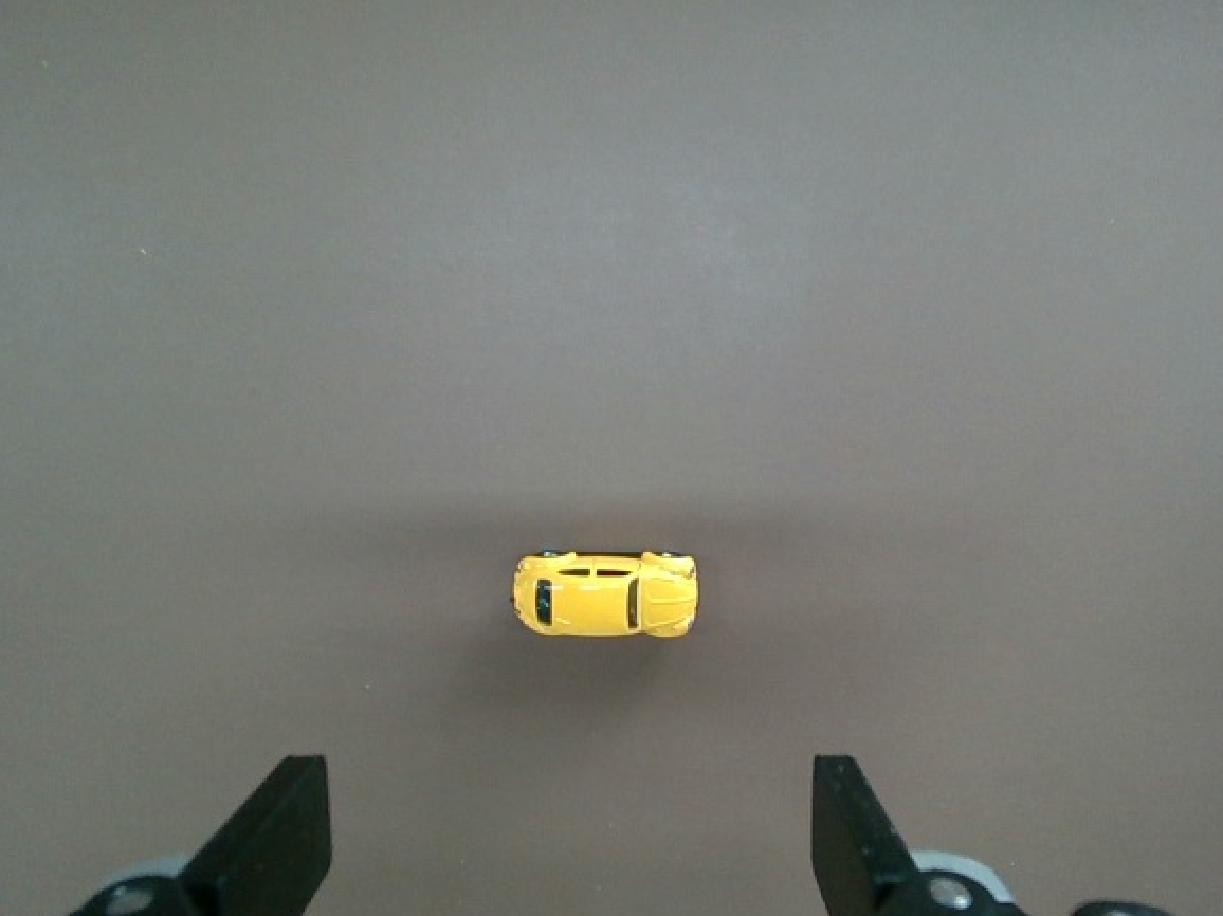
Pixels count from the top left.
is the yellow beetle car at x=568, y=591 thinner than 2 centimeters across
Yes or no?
no

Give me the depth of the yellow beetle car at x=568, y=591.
17.8 inches

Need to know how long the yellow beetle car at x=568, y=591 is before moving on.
4.1 inches

